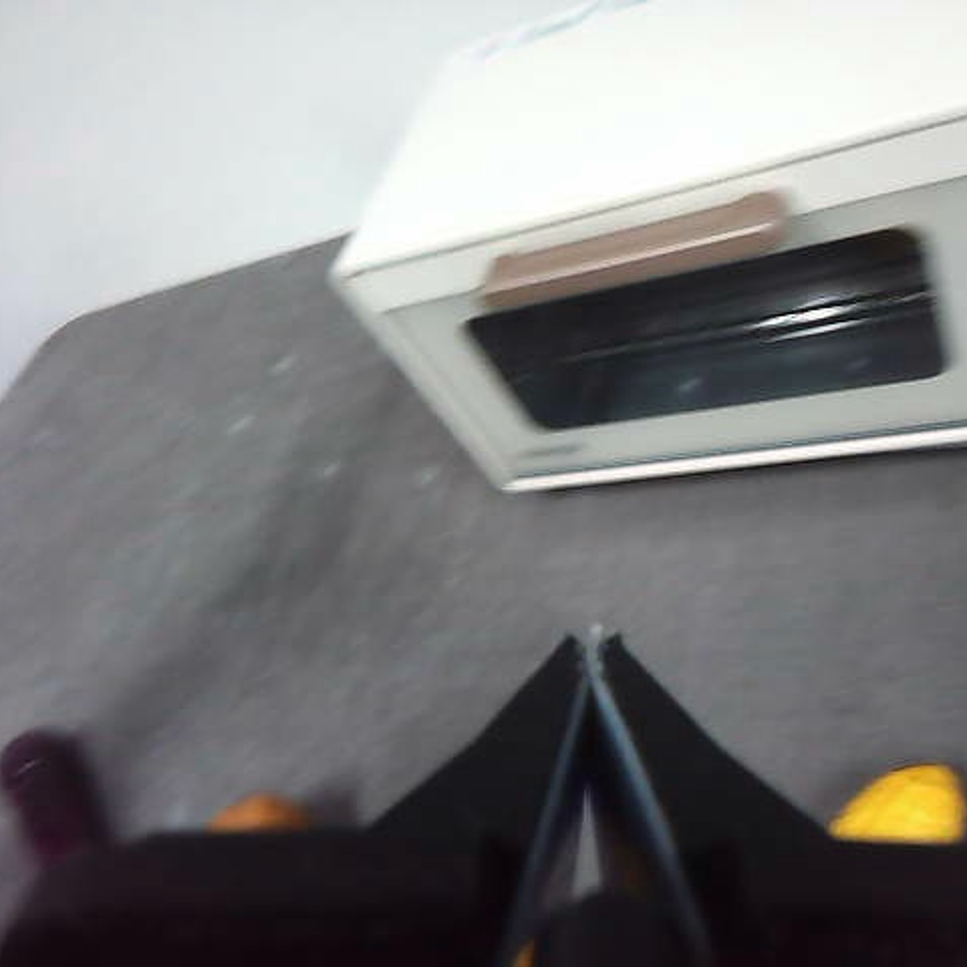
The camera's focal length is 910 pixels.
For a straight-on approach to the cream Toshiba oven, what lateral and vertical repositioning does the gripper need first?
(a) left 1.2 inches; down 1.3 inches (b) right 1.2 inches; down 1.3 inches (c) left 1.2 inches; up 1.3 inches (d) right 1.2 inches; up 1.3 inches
(d) right 1.2 inches; up 1.3 inches
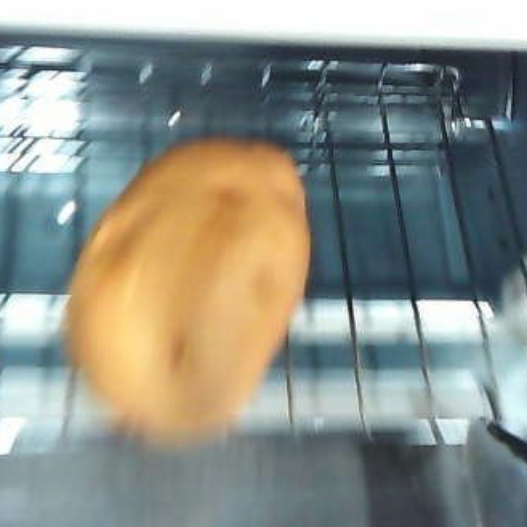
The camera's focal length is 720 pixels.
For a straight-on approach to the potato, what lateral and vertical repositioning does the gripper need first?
left 0.5 inches; up 0.4 inches
